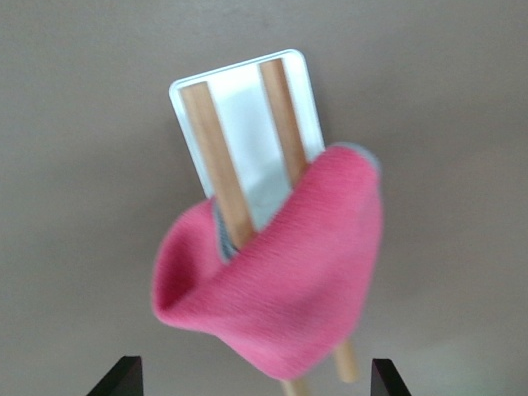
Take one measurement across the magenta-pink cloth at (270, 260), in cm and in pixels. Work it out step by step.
Physical span ≈ 12.8 cm
Edge pixels: (228, 344), (327, 150)
Span in pixels = √((327 - 228)² + (344 - 150)²) = 218 px
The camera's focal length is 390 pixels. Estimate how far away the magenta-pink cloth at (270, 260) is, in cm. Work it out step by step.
Depth = focal length · physical span / span in pixels = 390 · 12.8 / 218 = 22.9 cm
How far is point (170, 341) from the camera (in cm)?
39.4
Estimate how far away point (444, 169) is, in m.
0.347
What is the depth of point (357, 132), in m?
0.326
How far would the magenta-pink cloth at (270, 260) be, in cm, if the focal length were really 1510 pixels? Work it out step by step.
Depth = focal length · physical span / span in pixels = 1510 · 12.8 / 218 = 88.7 cm
